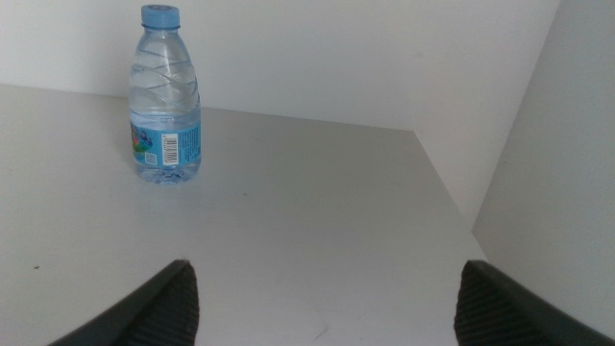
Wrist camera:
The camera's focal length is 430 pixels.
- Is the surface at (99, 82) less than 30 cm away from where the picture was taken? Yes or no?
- No.
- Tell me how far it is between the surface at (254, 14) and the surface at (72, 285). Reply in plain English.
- Around 40.9 cm.
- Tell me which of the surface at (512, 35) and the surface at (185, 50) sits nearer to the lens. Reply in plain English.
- It's the surface at (185, 50).
